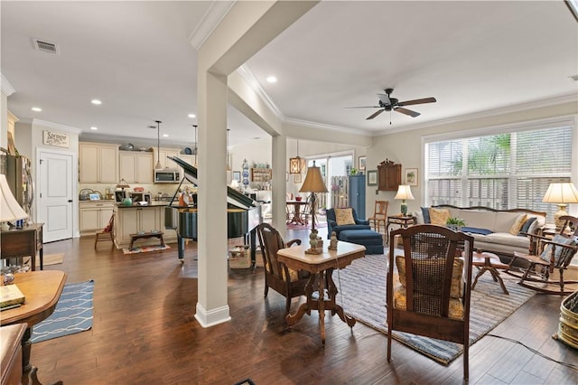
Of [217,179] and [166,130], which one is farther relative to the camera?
[166,130]

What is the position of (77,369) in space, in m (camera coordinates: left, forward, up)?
(1.56, 2.03, -1.30)

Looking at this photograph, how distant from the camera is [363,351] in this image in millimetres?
2254

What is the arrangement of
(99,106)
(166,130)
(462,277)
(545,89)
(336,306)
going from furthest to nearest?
(166,130) → (99,106) → (545,89) → (336,306) → (462,277)

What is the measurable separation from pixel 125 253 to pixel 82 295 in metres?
2.13

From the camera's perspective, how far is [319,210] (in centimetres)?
1109

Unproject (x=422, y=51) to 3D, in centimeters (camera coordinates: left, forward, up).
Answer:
(-148, 307, 157)

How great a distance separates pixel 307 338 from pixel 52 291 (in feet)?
6.19

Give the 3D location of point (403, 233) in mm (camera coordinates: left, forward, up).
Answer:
(-822, 1986, -296)

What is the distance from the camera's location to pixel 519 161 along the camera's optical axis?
5.33m

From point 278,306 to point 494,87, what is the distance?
4489 millimetres

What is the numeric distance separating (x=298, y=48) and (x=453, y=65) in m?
2.00

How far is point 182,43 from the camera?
2893 mm

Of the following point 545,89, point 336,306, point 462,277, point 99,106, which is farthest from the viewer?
point 99,106

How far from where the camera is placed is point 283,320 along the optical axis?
276cm

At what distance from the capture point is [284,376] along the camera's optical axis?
76.9 inches

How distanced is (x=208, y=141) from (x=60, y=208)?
6418 mm

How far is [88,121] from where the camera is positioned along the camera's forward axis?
6.36m

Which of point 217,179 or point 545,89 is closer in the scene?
point 217,179

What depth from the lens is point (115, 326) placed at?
264cm

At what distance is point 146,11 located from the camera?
2.35 meters

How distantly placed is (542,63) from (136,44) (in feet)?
15.6

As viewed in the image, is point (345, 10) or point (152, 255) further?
point (152, 255)
